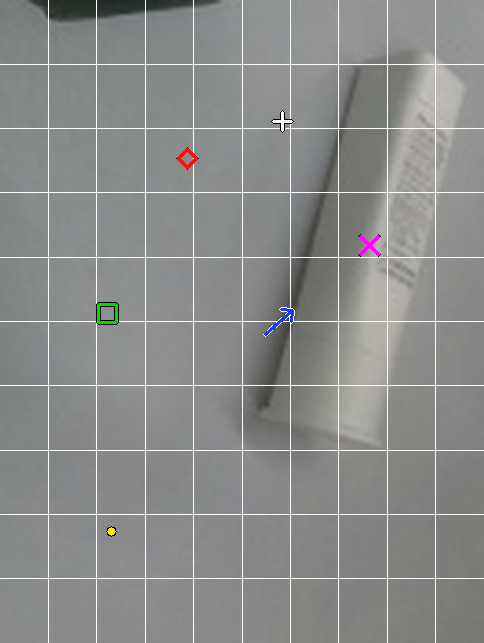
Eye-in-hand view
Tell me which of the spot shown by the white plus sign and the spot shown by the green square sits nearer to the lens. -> the spot shown by the green square
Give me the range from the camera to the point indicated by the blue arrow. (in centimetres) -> 18.4 centimeters
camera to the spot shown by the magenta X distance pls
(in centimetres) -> 16.9 centimeters
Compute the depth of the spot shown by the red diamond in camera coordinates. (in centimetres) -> 16.1 centimeters
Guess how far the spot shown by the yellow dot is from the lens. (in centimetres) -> 15.9 centimeters
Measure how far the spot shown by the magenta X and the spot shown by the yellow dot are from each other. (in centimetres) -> 8.0 centimeters
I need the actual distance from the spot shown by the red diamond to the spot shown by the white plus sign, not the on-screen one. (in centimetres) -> 2.8 centimeters
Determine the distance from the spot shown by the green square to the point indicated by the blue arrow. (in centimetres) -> 4.9 centimeters
